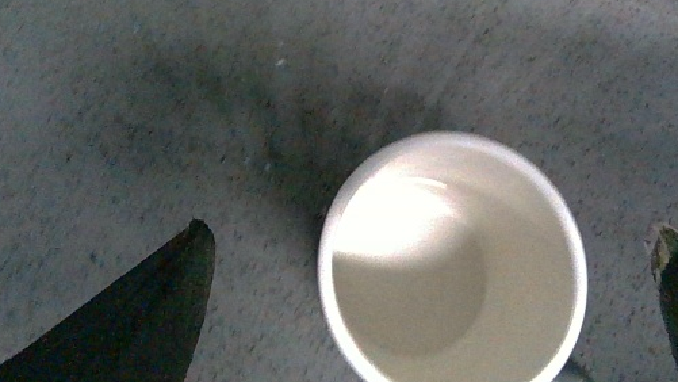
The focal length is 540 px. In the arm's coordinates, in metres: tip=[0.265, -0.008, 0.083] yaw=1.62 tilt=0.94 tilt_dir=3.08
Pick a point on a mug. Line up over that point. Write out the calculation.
Mug: at (452, 278)
Going straight down, the gripper lands at: (341, 310)
Offset right in the image ≈ 0.051 m
Offset up in the image ≈ 0.016 m
Image right, in the arm's axes = (cos(yaw), sin(yaw)) = (cos(1.62), sin(1.62)) = (-0.049, 0.999)
Image up, in the arm's axes = (-sin(yaw), cos(yaw)) = (-0.999, -0.049)
Move = offset right × image right + offset up × image up = 0.051 × (-0.049, 0.999) + 0.016 × (-0.999, -0.049) = (-0.018, 0.050) m
New position = tip + move = (0.265, -0.008) + (-0.018, 0.050) = (0.247, 0.042) m
Distance to move = √((-0.018)² + 0.050²) = 0.053 m
Lined up before the move (within 0.02 m)? 0.053 ≥ 0.02, so no
